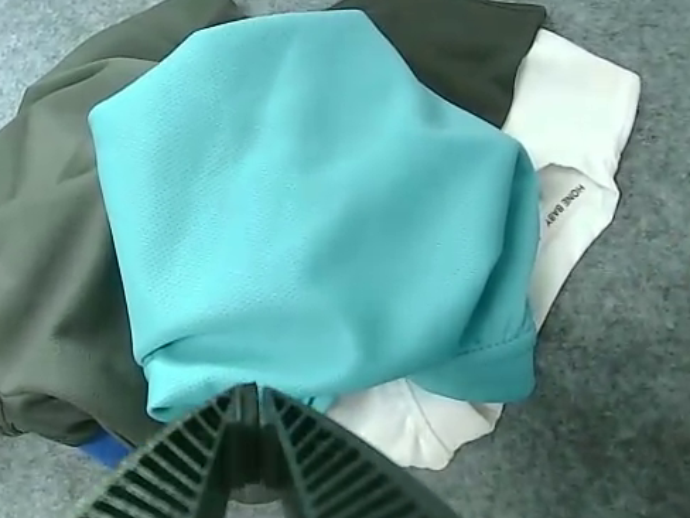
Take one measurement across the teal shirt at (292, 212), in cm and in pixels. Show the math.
Physical span: about 15.7 cm
Edges: (110, 223), (537, 199)
Span in the image = sqrt((537 - 110)^2 + (223 - 199)^2) = 428 px
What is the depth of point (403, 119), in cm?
22.4
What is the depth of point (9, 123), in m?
0.318
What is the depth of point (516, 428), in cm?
27.1
